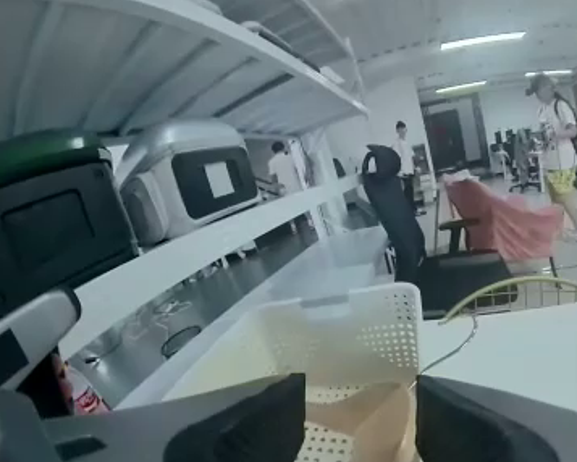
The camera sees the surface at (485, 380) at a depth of 200 millimeters.
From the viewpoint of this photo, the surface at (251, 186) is 679 millimeters away.
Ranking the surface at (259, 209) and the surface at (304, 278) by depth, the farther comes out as the surface at (304, 278).
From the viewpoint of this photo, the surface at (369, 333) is 278 millimeters away.
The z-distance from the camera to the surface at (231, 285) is 3034 millimeters.
